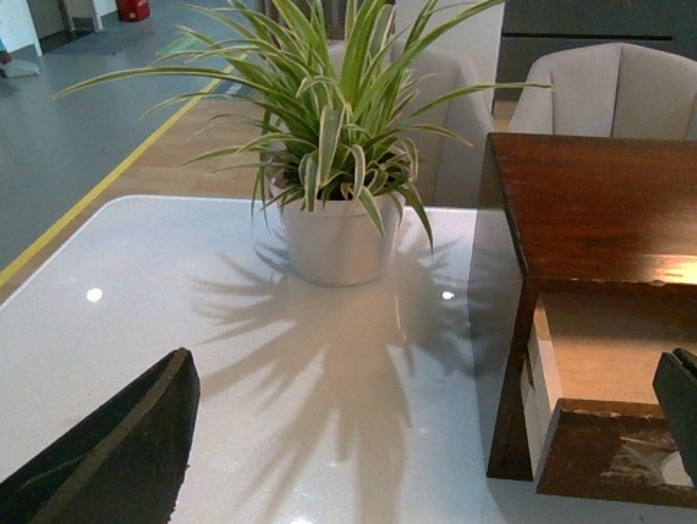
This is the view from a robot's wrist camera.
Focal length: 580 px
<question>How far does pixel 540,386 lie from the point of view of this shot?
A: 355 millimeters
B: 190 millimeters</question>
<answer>A</answer>
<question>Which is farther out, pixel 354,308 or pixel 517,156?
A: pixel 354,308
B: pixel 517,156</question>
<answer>A</answer>
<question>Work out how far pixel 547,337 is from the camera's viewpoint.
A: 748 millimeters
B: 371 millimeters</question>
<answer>B</answer>
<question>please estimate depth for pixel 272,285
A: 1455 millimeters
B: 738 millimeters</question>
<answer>B</answer>
